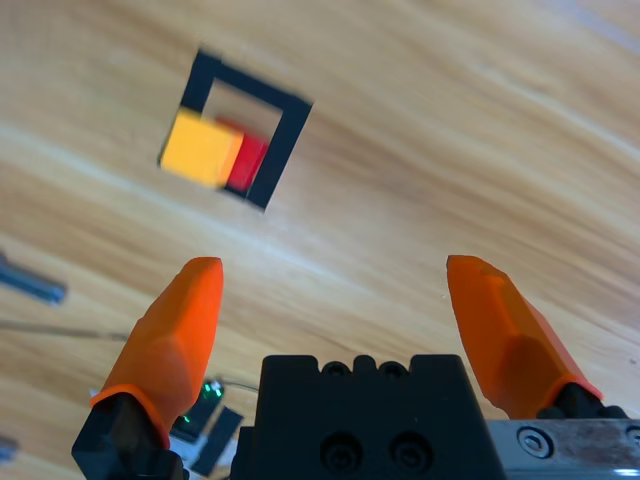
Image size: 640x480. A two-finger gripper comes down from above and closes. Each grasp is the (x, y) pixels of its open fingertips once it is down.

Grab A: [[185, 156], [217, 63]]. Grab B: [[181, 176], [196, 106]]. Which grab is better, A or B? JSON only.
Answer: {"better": "B", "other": "finger_hits_object"}

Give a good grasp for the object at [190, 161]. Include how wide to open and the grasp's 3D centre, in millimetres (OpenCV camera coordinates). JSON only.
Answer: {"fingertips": [[197, 194], [233, 106]], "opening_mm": 69, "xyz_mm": [-77, -71, 287]}

